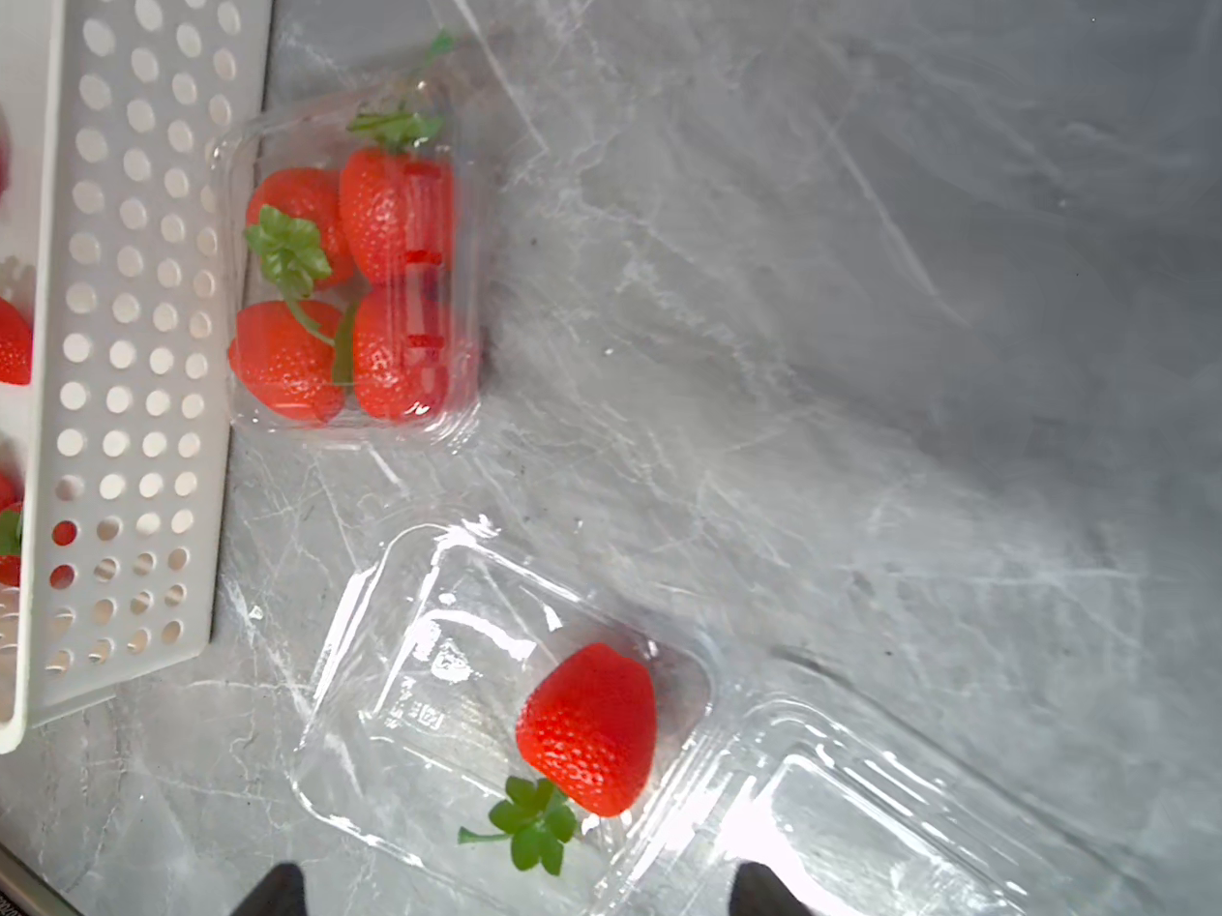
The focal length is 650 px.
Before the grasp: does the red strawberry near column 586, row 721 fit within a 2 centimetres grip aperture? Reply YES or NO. NO
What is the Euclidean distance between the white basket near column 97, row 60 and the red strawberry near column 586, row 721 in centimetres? 23.8 centimetres
